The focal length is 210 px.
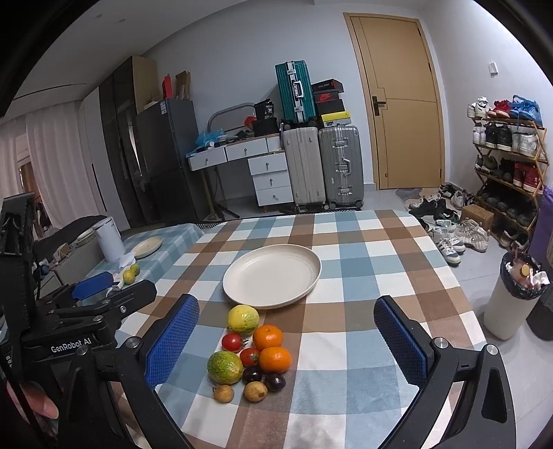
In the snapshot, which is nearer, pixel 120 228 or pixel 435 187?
pixel 435 187

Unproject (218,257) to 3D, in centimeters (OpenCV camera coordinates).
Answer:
(-18.1, 5.0, 54.8)

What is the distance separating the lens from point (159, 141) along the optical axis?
1774mm

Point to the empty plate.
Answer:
[277,301]

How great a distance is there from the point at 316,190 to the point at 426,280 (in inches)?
63.86

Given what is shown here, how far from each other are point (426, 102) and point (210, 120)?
2.479 m

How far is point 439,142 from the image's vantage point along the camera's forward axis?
1817 mm

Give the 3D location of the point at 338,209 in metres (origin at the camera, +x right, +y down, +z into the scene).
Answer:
(0.470, -0.265, 1.875)

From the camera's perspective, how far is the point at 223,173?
2.388m

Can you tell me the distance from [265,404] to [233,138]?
217.0 centimetres

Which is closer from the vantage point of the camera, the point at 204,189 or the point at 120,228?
the point at 204,189

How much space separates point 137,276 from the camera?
695 millimetres

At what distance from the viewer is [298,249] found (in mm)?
474

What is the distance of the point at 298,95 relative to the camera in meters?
1.512

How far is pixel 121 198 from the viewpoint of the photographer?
7.597 feet

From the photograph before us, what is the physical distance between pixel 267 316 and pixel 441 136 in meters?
2.676

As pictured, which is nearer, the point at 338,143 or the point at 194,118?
the point at 338,143

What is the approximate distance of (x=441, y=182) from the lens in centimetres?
203.1
